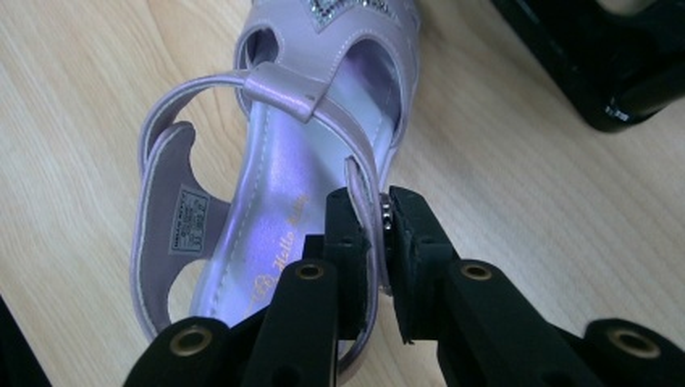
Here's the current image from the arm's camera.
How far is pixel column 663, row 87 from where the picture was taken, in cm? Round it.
~13 centimeters.
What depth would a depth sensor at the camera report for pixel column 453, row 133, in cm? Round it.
~16 centimeters.
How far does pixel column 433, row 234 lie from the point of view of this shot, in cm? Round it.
~8 centimeters.
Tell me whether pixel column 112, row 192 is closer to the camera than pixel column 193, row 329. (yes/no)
No.
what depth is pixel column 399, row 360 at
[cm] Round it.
~15 centimeters.
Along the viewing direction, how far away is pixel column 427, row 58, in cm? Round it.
~16 centimeters.
